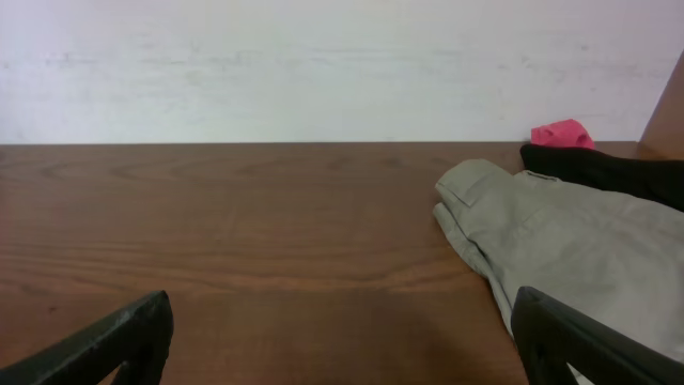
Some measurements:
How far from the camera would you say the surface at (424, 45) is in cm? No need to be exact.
Approx. 53 centimetres.
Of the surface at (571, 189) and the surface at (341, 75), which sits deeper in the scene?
The surface at (341, 75).
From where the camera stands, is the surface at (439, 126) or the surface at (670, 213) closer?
The surface at (670, 213).
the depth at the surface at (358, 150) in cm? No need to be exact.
Approx. 59 centimetres.
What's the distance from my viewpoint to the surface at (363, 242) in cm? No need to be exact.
Approx. 38 centimetres.
